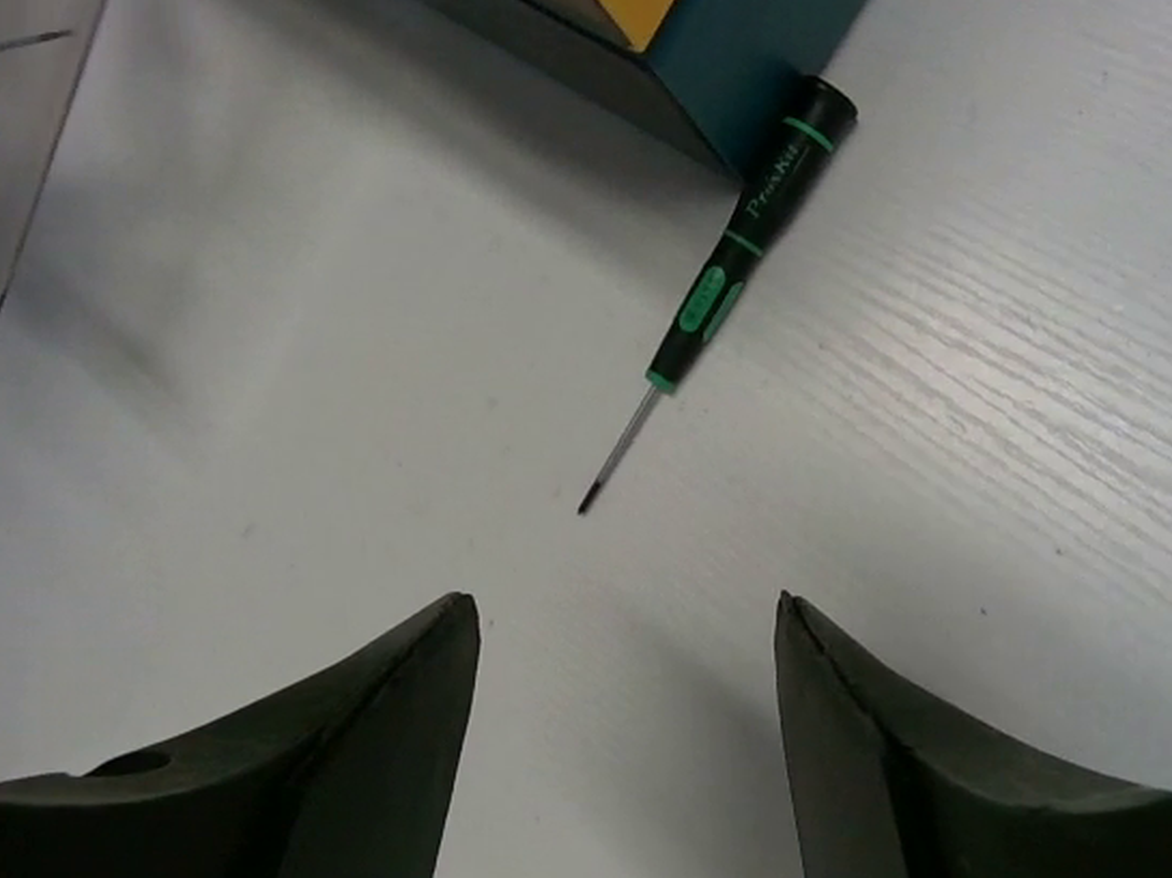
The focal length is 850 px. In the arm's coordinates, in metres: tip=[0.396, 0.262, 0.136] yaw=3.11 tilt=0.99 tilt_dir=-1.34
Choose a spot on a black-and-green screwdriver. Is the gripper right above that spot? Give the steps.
Black-and-green screwdriver: at (820, 117)
Spot straight below the gripper: (779, 597)
Offset right in the image ~ 0.018 m
Offset up in the image ~ 0.137 m
Image right, in the arm's axes = (cos(yaw), sin(yaw)) = (cos(3.11), sin(3.11)) = (-1.000, 0.032)
Image up, in the arm's axes = (-sin(yaw), cos(yaw)) = (-0.032, -1.000)
Move = offset right * image right + offset up * image up = 0.018 * (-1.000, 0.032) + 0.137 * (-0.032, -1.000) = (-0.022, -0.136) m
Goal = tip + move = (0.396, 0.262) + (-0.022, -0.136) = (0.374, 0.126) m
Length of the move = sqrt((-0.022)**2 + (-0.136)**2) = 0.138 m
Lined up (within 0.02 m)? 0.138 >= 0.02, so no
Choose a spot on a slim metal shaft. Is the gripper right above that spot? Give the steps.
Slim metal shaft: at (652, 397)
Spot straight below the gripper: (779, 597)
Offset right in the image ~ -0.040 m
Offset up in the image ~ 0.064 m
Image right, in the arm's axes = (cos(yaw), sin(yaw)) = (cos(3.11), sin(3.11)) = (-1.000, 0.032)
Image up, in the arm's axes = (-sin(yaw), cos(yaw)) = (-0.032, -1.000)
Move = offset right * image right + offset up * image up = -0.040 * (-1.000, 0.032) + 0.064 * (-0.032, -1.000) = (0.038, -0.065) m
Goal = tip + move = (0.396, 0.262) + (0.038, -0.065) = (0.434, 0.197) m
Length of the move = sqrt(0.038**2 + (-0.065)**2) = 0.075 m
Lined up (within 0.02 m)? 0.075 >= 0.02, so no
